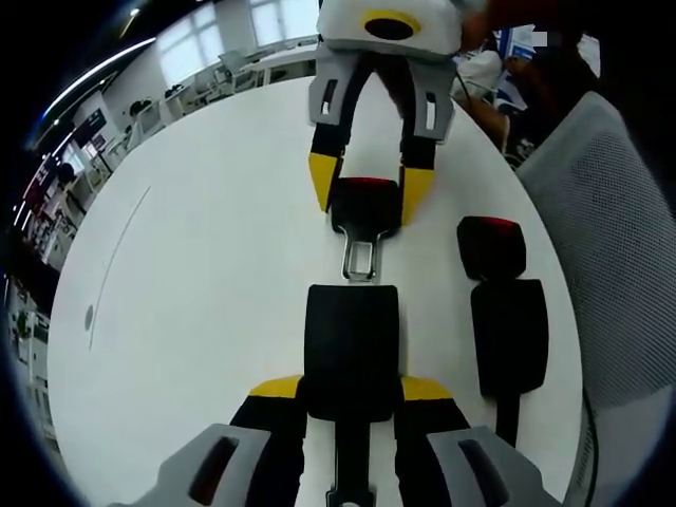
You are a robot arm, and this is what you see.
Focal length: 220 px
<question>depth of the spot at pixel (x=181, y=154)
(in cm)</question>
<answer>28.3</answer>
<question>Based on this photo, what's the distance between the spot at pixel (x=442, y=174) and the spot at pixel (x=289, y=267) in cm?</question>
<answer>17.8</answer>
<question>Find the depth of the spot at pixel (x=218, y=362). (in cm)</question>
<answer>13.4</answer>
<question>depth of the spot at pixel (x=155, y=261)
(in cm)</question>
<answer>17.8</answer>
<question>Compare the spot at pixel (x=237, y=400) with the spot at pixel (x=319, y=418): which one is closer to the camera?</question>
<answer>spot at pixel (x=319, y=418)</answer>
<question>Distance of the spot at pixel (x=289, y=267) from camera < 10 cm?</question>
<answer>No.</answer>
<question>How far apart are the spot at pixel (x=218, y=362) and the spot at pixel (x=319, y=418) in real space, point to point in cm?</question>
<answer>8.8</answer>
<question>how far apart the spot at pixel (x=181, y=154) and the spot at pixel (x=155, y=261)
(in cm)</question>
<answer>24.2</answer>
